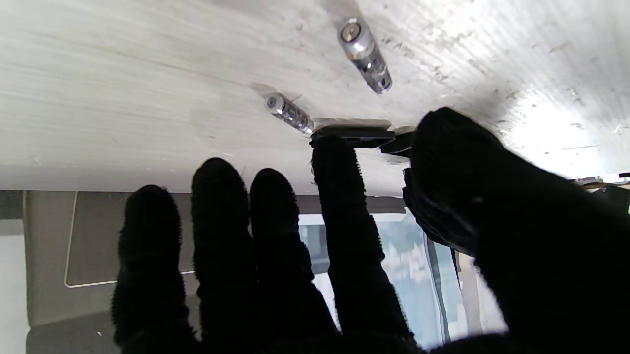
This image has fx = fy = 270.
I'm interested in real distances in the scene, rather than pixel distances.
Distance, the point at (440, 254) to the point at (582, 20)?
104.5 centimetres
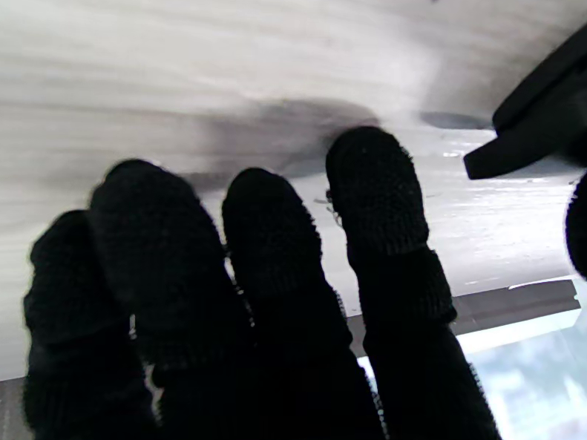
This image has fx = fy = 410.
Distance, the point at (514, 213) to the point at (122, 220)?
16.6 centimetres
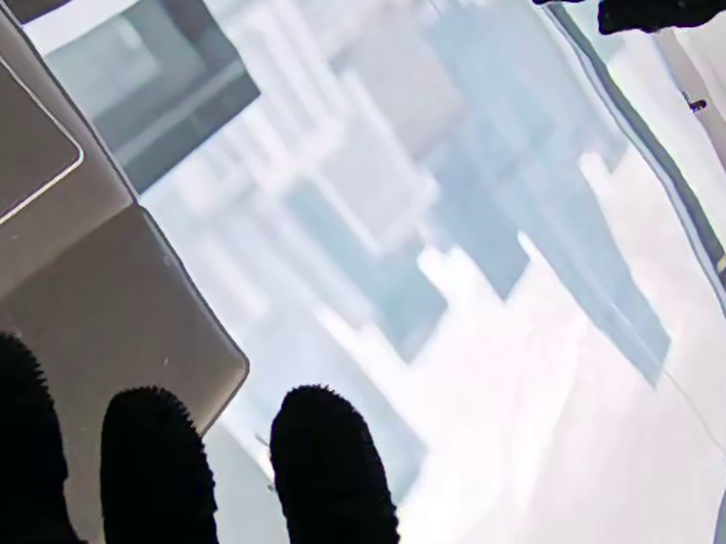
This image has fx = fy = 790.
Distance, the point at (645, 287) to the point at (641, 436)?
19.5 centimetres
